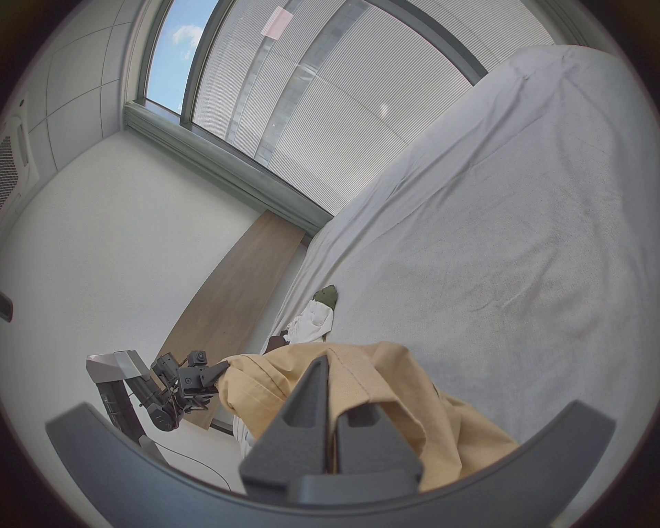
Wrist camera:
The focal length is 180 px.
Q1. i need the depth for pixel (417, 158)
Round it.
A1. 58 cm

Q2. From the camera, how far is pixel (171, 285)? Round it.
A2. 84 cm

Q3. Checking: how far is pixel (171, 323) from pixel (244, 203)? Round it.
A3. 108 cm

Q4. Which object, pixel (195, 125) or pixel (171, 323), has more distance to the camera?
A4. pixel (195, 125)

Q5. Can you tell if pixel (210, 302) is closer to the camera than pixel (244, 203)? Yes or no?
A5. yes

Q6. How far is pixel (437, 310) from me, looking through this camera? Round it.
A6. 23 cm

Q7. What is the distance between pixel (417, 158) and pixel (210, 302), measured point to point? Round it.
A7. 123 cm

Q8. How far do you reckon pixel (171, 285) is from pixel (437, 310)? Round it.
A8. 124 cm

